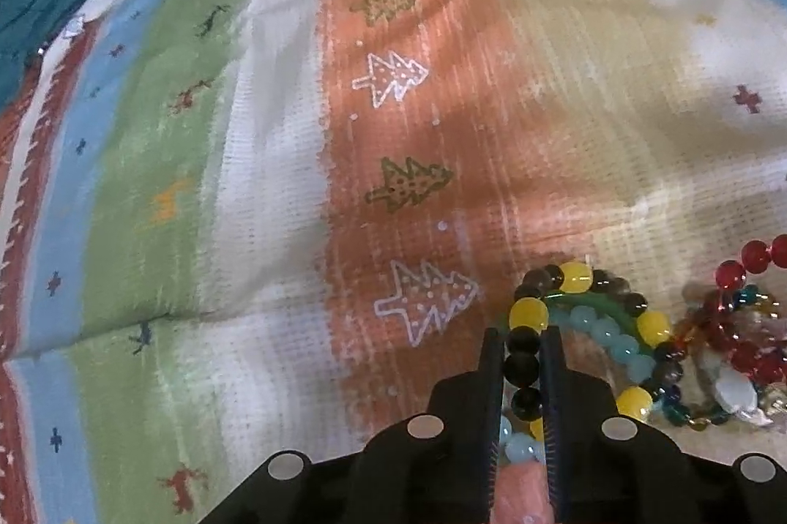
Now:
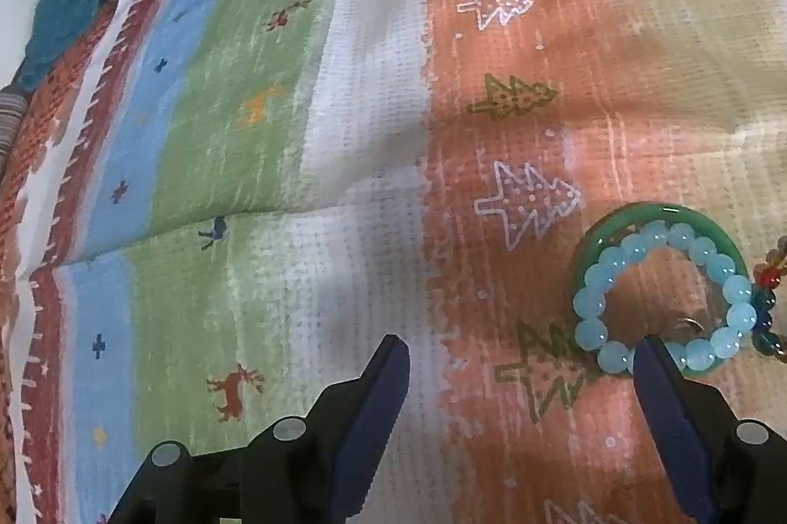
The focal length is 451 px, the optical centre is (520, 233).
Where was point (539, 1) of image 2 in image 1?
[436, 69]
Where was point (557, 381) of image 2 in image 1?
hidden
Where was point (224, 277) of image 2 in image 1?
[156, 382]
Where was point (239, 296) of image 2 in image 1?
[173, 401]
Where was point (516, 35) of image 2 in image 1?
[412, 111]
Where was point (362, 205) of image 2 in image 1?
[270, 313]
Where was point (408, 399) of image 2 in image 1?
hidden
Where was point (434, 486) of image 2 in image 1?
out of view
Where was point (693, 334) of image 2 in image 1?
hidden
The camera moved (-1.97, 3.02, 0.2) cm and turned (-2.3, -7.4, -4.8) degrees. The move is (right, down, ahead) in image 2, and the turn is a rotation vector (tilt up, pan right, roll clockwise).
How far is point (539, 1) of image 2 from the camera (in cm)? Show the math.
Same point in image 1: (436, 69)
Lens distortion: too large to triangulate
Depth ~ 23.1 cm
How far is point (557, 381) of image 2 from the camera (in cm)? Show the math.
Same point in image 1: hidden, so can't triangulate
Depth ~ 16.0 cm
